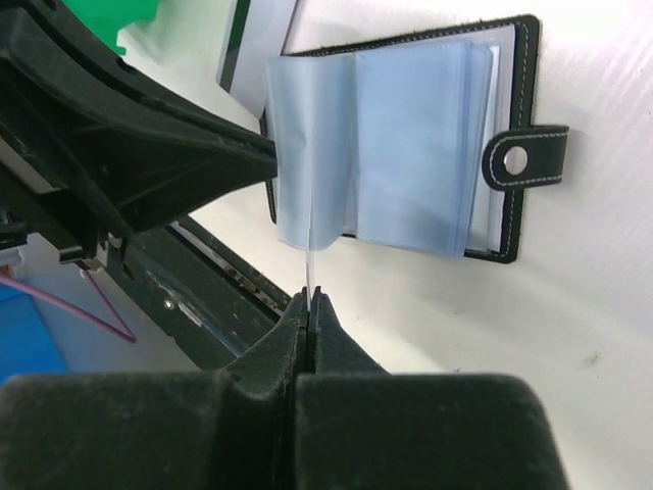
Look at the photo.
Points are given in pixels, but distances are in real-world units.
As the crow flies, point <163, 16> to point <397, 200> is 22.8cm.
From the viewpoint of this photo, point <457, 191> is 18.4cm away.
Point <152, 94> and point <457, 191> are 14.0cm apart.
